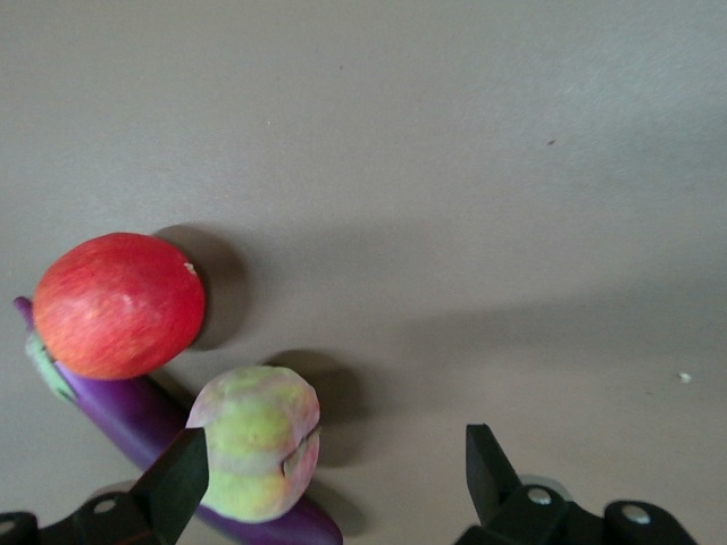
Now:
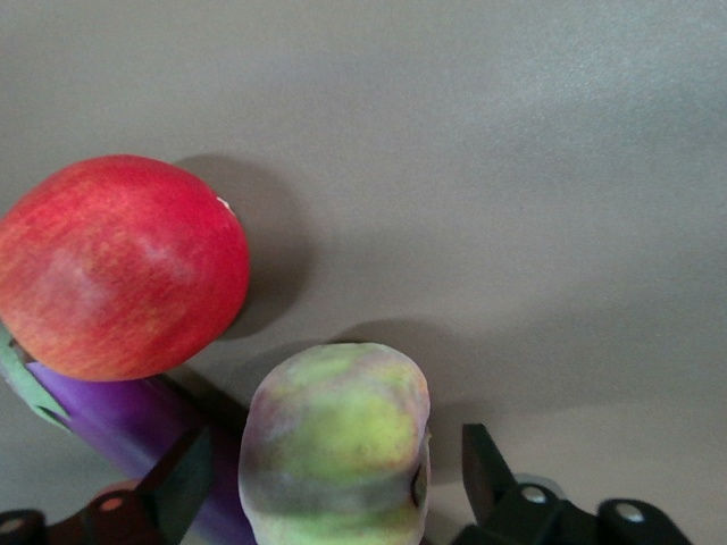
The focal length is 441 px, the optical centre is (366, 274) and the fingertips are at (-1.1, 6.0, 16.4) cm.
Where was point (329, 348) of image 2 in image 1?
[250, 369]
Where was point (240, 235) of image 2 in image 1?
[197, 290]
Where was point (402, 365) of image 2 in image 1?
[294, 385]
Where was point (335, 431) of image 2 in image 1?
[236, 425]
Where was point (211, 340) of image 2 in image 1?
[173, 356]
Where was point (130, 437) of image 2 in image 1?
[116, 415]
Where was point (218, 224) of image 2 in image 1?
[180, 285]
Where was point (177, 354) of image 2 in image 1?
[149, 366]
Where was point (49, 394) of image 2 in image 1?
[65, 382]
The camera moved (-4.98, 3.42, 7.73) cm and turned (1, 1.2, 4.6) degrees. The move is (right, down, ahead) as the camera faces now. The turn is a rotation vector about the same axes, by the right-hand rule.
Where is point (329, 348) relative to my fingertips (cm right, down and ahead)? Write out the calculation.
Same point in image 1: (250, 369)
Lens distortion: small
Without the rotation = (250, 369) rotated by (-1, -1.2, -4.6) degrees = (248, 387)
Parallax in x = 248 − 329 = -81 px
Pixels from centre = 248 − 366 = -118 px
Depth = (focal length × move right − pixels from centre × move ahead) / parallax = (441 × (-4.98) − (-118) × 7.73) / (-81) = (-2196.18 − (-912.14)) / (-81) = -1284.04 / (-81) = 15.9 cm
Right of the camera = (x − centre x) × depth / focal length = (329 − 366) × 15.9 / 441 = -1.3 cm
Down from the camera = (y − centre y) × depth / focal length = (348 − 274) × 15.9 / 441 = 2.7 cm
Offset = (right, down, depth) − fingertips = (-1.3, 2.7, 15.9) − (-1.1, 6.0, 16.4) = (-0.2, -3.3, -0.5) cm
Between the fingers? no
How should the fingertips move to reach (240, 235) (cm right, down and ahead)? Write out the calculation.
Same point in image 1: (197, 290)
Lens distortion: small
Without the rotation = (197, 290) rotated by (-1, -1.2, -4.6) degrees = (188, 312)
Parallax in y = 312 − 235 = 77 px
Pixels from centre = 312 − 274 = 38 px
Depth = (focal length × move down − pixels from centre × move ahead) / parallax = (441 × 3.42 − 38 × 7.73) / 77 = (1508.22 − 293.74) / 77 = 1214.48 / 77 = 15.8 cm
Right of the camera = (x − centre x) × depth / focal length = (240 − 366) × 15.8 / 441 = -4.5 cm
Down from the camera = (y − centre y) × depth / focal length = (235 − 274) × 15.8 / 441 = -1.4 cm
Offset = (right, down, depth) − fingertips = (-4.5, -1.4, 15.8) − (-1.1, 6.0, 16.4) = (-3.4, -7.4, -0.6) cm
Between the fingers? no
